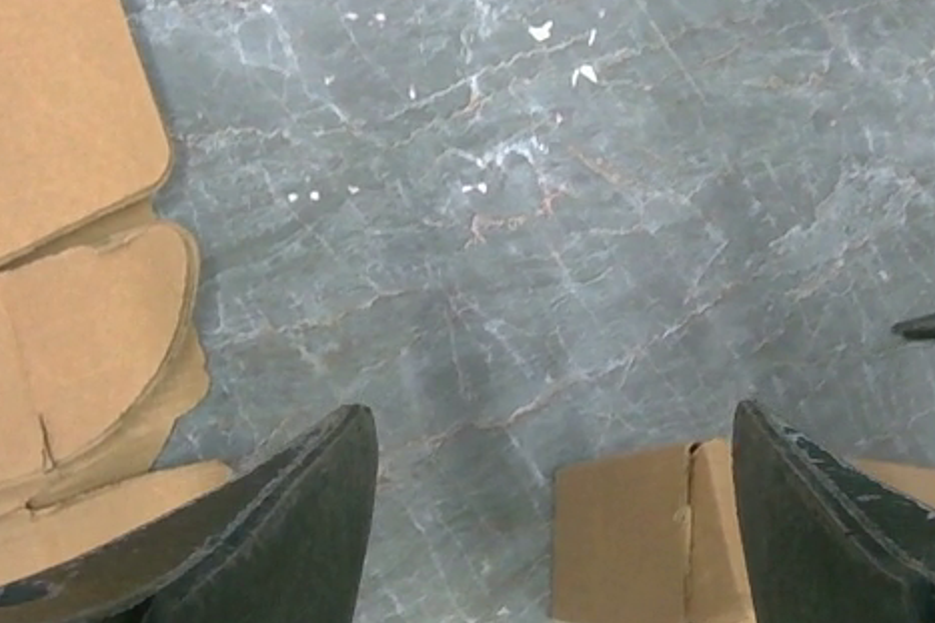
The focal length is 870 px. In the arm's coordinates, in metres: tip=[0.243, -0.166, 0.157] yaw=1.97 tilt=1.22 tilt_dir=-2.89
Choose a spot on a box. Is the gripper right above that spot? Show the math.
Box: pixel (651, 579)
Going straight down, the gripper lands at: (391, 506)
Error right in the image: about 0.057 m
Error up in the image: about -0.024 m
Image right, in the arm's axes = (cos(yaw), sin(yaw)) = (cos(1.97), sin(1.97)) = (-0.389, 0.921)
Image up, in the arm's axes = (-sin(yaw), cos(yaw)) = (-0.921, -0.389)
Move = error right * image right + error up * image up = 0.057 * (-0.389, 0.921) + (-0.024) * (-0.921, -0.389) = (0.000, 0.062) m
New position = tip + move = (0.243, -0.166) + (0.000, 0.062) = (0.243, -0.104) m
Length of the move = sqrt(0.000^2 + 0.062^2) = 0.062 m
Lined up (within 0.02 m)? 0.062 >= 0.02, so no
